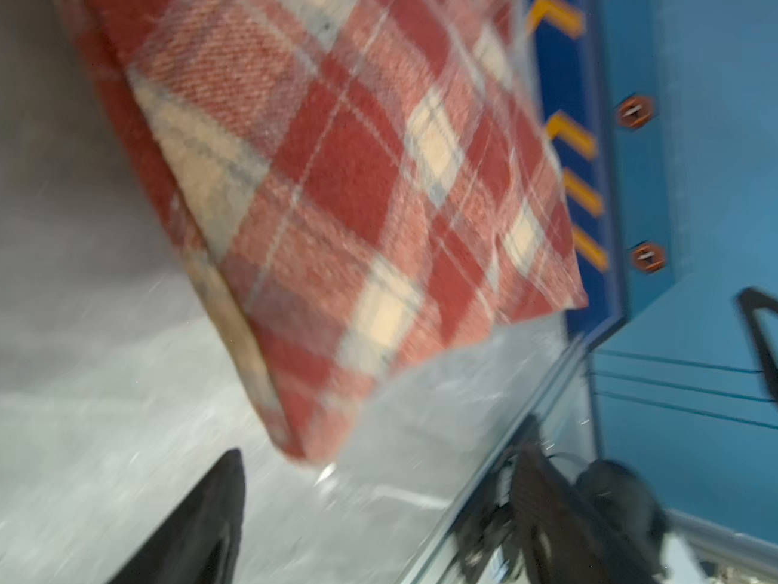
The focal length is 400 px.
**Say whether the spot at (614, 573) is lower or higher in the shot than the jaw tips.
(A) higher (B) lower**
(B)

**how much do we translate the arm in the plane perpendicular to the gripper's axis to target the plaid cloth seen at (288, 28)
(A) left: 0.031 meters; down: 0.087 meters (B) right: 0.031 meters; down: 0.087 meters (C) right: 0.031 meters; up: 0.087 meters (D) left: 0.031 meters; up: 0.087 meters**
(D)

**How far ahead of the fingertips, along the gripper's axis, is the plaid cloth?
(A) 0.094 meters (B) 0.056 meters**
(A)

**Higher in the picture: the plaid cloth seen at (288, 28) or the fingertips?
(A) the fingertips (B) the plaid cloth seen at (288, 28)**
(B)

